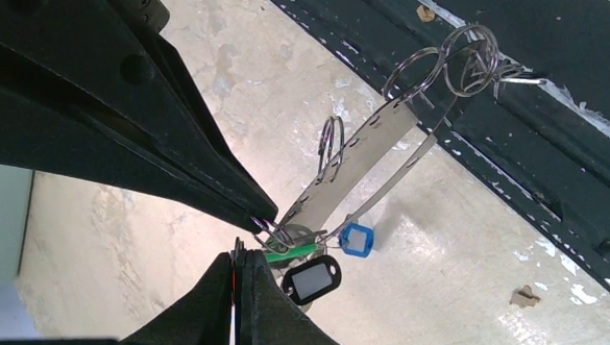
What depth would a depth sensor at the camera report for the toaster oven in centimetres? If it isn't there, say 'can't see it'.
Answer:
can't see it
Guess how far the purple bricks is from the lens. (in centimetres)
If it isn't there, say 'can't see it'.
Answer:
can't see it
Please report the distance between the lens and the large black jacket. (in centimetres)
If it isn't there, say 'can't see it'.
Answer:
can't see it
